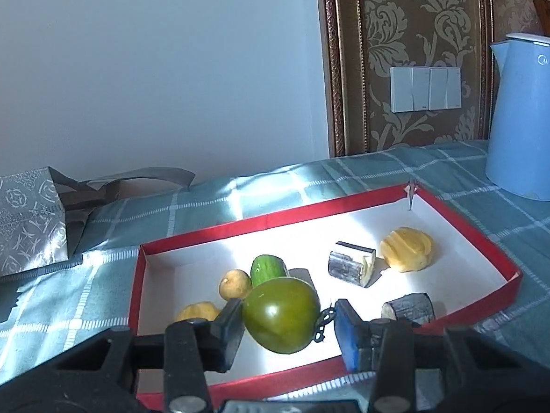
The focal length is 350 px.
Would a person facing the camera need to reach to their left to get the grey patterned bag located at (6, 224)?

no

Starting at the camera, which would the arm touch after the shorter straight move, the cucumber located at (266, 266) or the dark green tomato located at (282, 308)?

the dark green tomato

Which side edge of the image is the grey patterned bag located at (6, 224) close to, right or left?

left

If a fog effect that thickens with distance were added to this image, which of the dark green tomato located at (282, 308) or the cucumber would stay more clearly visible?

the dark green tomato

